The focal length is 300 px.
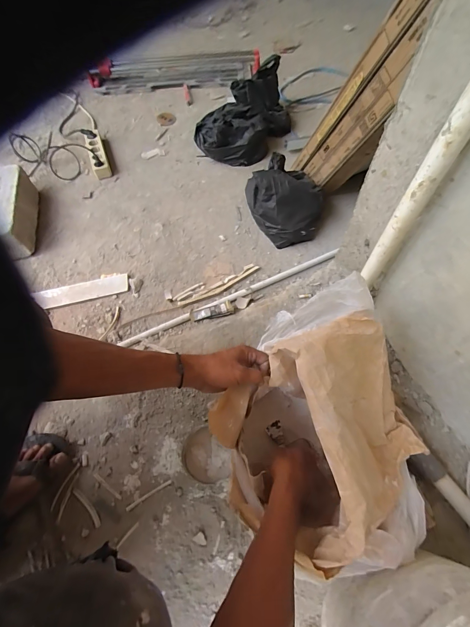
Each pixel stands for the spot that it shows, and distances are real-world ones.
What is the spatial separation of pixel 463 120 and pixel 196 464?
64.8 cm

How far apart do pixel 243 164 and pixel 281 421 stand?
892mm

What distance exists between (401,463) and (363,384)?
0.455 ft

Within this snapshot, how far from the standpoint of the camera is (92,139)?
112.1 cm

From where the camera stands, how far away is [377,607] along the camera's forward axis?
0.355 m

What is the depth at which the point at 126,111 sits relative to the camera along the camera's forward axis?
4.114ft

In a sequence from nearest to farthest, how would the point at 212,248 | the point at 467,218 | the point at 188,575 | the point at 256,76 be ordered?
the point at 467,218 → the point at 188,575 → the point at 212,248 → the point at 256,76

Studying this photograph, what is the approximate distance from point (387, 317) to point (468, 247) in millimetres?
252

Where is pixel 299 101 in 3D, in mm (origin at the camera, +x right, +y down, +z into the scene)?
(266, -876, 1236)

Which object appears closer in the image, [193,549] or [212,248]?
[193,549]

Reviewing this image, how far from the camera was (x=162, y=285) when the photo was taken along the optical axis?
863 millimetres

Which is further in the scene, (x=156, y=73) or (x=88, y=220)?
(x=156, y=73)

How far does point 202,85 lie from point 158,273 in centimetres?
101.2

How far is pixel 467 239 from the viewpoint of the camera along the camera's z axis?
1.400ft

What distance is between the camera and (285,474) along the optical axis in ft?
1.481

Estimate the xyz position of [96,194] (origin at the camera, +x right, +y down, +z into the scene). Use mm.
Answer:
(-482, -412, 1036)

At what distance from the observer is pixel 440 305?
521 mm

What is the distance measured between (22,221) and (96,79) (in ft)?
2.582

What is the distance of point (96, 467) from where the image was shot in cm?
62.2

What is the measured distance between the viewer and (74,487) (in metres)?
0.604

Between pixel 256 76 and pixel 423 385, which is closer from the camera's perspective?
pixel 423 385

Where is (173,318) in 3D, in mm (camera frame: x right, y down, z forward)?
(-166, 14, 802)

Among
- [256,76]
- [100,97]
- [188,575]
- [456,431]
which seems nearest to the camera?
[188,575]
